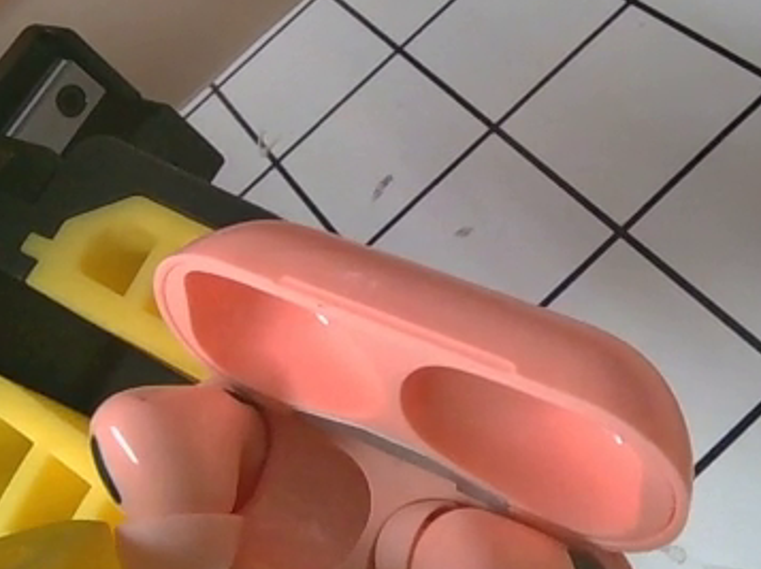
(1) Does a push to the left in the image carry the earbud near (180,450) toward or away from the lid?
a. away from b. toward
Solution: a
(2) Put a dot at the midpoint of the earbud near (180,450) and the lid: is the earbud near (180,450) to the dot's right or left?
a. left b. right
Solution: a
